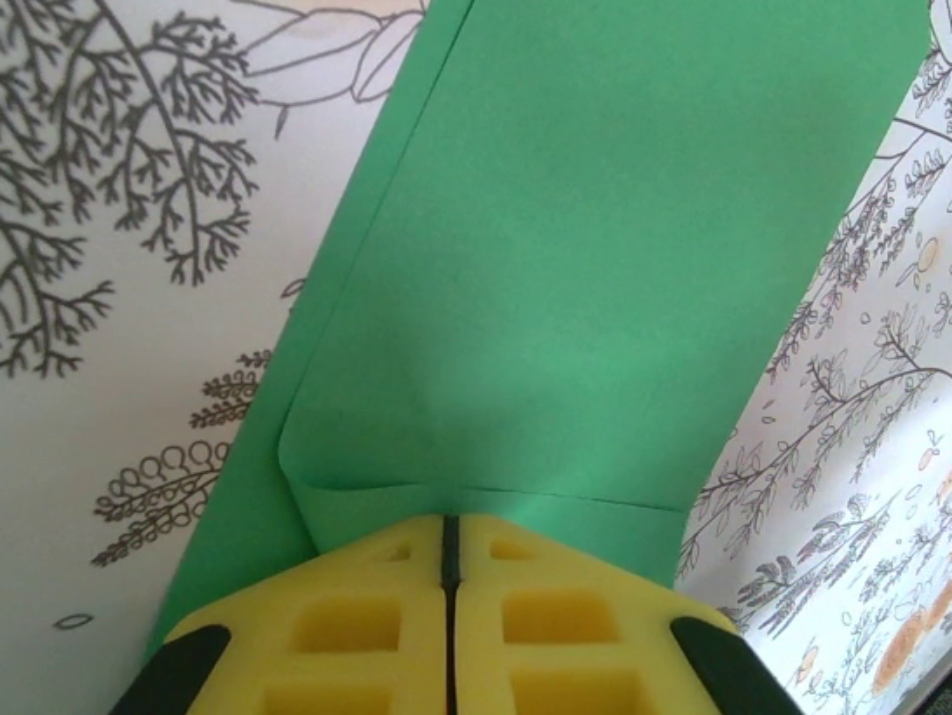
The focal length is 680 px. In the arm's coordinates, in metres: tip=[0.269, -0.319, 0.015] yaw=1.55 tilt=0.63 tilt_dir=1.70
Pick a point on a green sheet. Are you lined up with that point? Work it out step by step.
Green sheet: pixel (658, 77)
Where the gripper would land if it went straight down: (443, 540)
Offset right in the picture ≈ 0.035 m
Offset up in the picture ≈ 0.060 m
Picture right, in the arm's axes = (cos(yaw), sin(yaw)) = (cos(1.55), sin(1.55)) = (0.021, 1.000)
Picture up, in the arm's axes = (-sin(yaw), cos(yaw)) = (-1.000, 0.021)
Move = offset right * picture right + offset up * picture up = 0.035 * (0.021, 1.000) + 0.060 * (-1.000, 0.021) = (-0.059, 0.036) m
Goal = tip + move = (0.269, -0.319) + (-0.059, 0.036) = (0.210, -0.283) m
Distance to move = sqrt((-0.059)^2 + 0.036^2) = 0.069 m
Lined up (within 0.02 m)? 0.069 >= 0.02, so no
